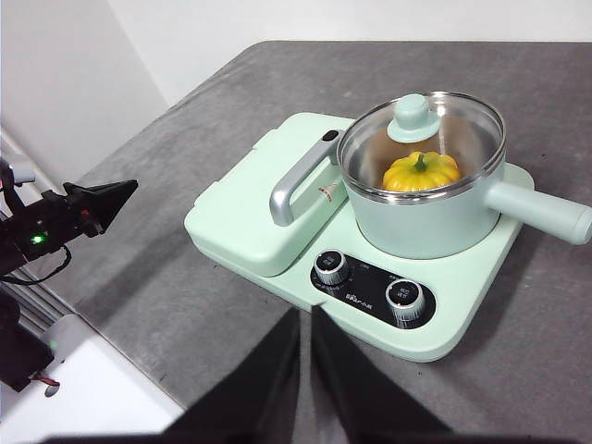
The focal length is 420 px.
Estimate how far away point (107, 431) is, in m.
0.454
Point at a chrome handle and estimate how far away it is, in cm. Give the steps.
Pixel: (324, 148)
Endpoints: (272, 218), (340, 130)
Apparent size = √((340 − 272)² + (218 − 130)²) = 111 px
Actual size ≈ 13.2 cm
Depth = focal length × actual size / apparent size = 420 × 13.2 / 111 = 49.9 cm
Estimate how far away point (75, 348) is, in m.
0.552
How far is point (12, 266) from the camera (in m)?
0.476
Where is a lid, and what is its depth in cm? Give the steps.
Pixel: (457, 125)
Endpoints: (340, 163), (504, 131)
Apparent size = √((504 − 340)² + (163 − 131)²) = 167 px
Actual size ≈ 15.3 cm
Depth = focal length × actual size / apparent size = 420 × 15.3 / 167 = 38.5 cm
